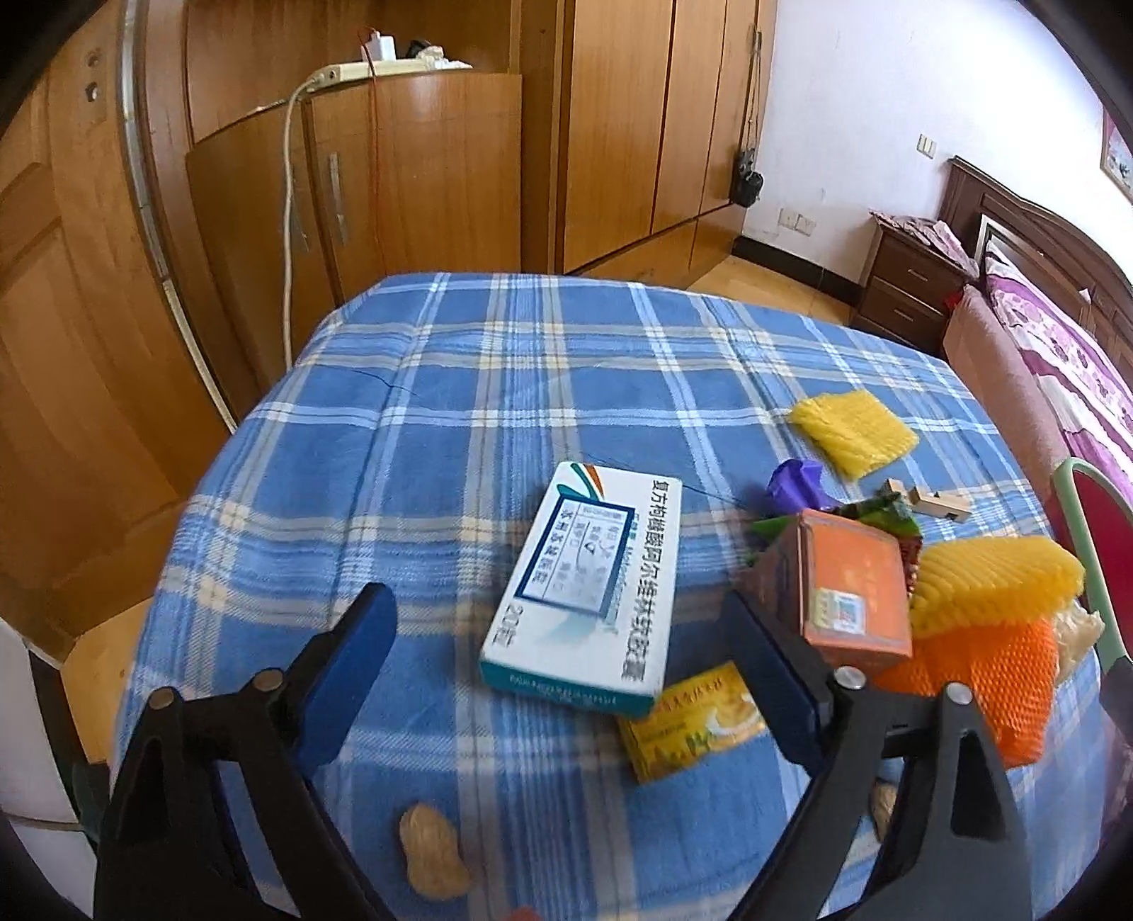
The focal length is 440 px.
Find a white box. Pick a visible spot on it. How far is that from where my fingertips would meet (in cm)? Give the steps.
Where the fingertips would meet: pixel (560, 582), depth ≈ 13.1 cm
White box: pixel (580, 628), depth ≈ 11.4 cm
Forward = object depth − fingertip depth = 11.4 − 13.1 = -1.7 cm
Right of the fingertips ≈ 0.6 cm
Down from the fingertips ≈ 0.9 cm
Distance = √(forward² + right² + down²) = √((-1.7)² + 0.6² + 0.9²) = 2.0 cm
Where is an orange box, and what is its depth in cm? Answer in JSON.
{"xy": [832, 577], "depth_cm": 10.3}
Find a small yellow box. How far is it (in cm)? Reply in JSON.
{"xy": [706, 714], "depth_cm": 10.9}
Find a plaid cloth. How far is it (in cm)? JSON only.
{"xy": [403, 458], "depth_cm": 18.8}
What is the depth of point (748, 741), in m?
0.116
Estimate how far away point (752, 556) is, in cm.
16.5
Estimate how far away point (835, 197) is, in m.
1.412
